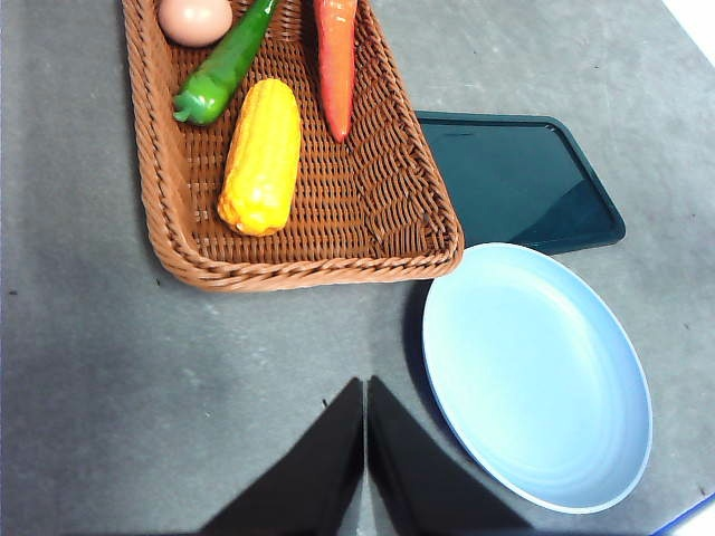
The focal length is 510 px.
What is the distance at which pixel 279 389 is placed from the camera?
0.31 meters

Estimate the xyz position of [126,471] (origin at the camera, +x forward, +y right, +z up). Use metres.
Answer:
(0.261, -0.123, -0.104)

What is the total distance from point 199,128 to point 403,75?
0.807 feet

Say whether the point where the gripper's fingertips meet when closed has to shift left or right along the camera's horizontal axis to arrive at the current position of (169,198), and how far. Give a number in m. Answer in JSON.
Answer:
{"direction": "left", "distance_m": 0.106}

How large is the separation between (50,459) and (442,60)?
520 millimetres

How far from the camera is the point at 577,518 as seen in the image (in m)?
0.35

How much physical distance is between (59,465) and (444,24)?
23.21 inches

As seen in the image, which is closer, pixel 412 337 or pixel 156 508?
pixel 156 508

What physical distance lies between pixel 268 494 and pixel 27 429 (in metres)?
0.24

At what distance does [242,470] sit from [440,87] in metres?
0.43

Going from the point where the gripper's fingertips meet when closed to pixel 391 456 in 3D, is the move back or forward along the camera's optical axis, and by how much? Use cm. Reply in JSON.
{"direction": "back", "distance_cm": 3.9}

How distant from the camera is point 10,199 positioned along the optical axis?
305 millimetres

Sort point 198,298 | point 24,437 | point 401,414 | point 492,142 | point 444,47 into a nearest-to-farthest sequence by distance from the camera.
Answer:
point 401,414 < point 24,437 < point 198,298 < point 492,142 < point 444,47

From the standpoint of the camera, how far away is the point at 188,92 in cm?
34.1

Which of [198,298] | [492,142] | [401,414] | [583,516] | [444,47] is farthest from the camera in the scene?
[444,47]

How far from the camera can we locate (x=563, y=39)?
0.73 meters

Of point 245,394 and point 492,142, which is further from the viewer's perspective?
point 492,142

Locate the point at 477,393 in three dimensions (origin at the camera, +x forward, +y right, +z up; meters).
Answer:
(0.367, 0.080, -0.090)

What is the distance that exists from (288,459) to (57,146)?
33.3cm

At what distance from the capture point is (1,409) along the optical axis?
253 millimetres

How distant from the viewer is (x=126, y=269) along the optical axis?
31.2 cm

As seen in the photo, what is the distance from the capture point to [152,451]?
27.0 cm

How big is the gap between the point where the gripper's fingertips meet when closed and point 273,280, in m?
0.16

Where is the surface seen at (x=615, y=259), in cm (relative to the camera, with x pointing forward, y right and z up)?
(51.8, 25.3, 0.9)

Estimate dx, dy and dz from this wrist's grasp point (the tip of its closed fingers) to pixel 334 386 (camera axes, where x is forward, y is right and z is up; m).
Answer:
(0.206, -0.021, -0.047)

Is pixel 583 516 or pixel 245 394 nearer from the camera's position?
pixel 245 394

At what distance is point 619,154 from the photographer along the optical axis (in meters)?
0.63
